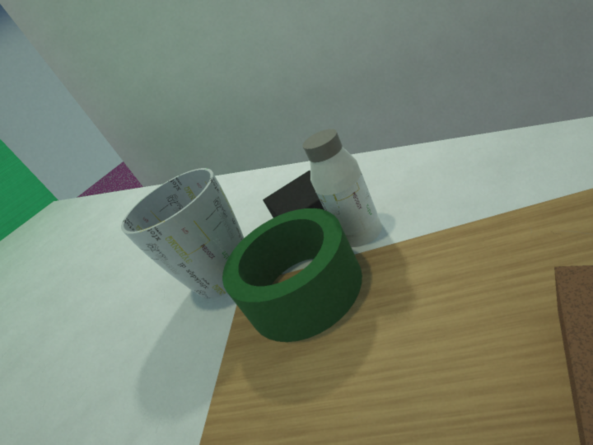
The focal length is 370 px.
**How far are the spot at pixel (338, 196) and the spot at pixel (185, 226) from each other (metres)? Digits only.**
0.130

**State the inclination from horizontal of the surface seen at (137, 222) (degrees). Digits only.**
87

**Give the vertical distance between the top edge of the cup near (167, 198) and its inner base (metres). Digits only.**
0.096

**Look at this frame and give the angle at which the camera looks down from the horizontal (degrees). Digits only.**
31

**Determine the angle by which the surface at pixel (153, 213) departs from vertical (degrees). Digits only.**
5

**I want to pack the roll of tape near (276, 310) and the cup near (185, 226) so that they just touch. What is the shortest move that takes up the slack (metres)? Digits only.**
0.016

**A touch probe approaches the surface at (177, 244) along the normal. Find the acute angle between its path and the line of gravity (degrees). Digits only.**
85

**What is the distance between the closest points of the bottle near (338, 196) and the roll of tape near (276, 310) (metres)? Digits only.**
0.006

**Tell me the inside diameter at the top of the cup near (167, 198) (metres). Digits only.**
0.091

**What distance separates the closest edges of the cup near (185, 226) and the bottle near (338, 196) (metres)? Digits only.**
0.084

